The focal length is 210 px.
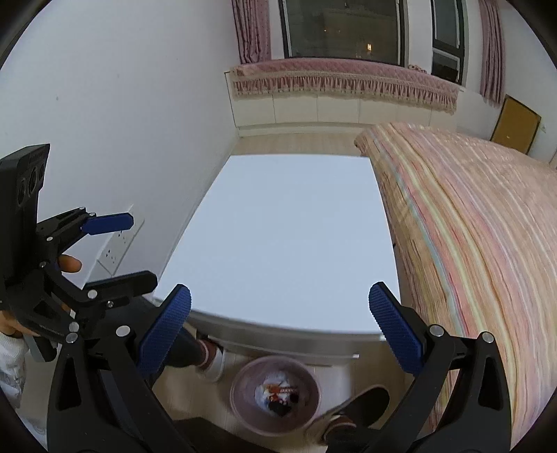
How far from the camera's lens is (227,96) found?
1404 mm

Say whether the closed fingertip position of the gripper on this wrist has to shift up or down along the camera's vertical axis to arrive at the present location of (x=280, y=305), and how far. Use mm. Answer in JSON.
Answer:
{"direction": "down", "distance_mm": 60}

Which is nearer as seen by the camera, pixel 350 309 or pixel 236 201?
pixel 350 309

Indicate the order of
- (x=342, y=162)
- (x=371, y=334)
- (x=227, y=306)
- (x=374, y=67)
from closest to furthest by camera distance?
(x=371, y=334) < (x=227, y=306) < (x=342, y=162) < (x=374, y=67)

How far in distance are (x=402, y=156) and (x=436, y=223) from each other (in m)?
0.310

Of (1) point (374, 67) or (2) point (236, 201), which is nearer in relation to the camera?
(2) point (236, 201)

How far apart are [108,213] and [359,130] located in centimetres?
176.5

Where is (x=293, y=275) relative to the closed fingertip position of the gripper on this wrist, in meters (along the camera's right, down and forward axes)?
(0.019, 0.028, 0.149)

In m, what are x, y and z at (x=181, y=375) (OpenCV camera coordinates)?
(-0.344, 0.524, 0.563)

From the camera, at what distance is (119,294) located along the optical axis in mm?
105

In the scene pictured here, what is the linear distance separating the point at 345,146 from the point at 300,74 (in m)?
0.643

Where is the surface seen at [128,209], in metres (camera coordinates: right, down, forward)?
(-0.515, -0.059, 0.601)

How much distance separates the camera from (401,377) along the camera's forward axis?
0.473m

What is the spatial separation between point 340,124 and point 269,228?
5.093ft

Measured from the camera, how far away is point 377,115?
1417mm

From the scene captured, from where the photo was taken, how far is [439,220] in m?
0.424

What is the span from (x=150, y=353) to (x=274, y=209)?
319 millimetres

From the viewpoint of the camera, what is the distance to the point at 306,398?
1.520 ft

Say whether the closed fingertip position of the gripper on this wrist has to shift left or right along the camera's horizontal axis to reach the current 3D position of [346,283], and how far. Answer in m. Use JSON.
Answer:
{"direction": "right", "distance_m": 0.086}

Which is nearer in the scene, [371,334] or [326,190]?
[371,334]

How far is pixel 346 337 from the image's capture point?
248 millimetres

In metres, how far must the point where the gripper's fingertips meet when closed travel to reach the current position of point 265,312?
0.136

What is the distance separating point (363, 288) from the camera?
25.2 cm

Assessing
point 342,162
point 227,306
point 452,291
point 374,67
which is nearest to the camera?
point 227,306

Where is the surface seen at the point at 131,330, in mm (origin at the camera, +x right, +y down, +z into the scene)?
(-57, 40, 61)

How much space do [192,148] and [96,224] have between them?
992mm

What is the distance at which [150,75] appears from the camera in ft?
1.906
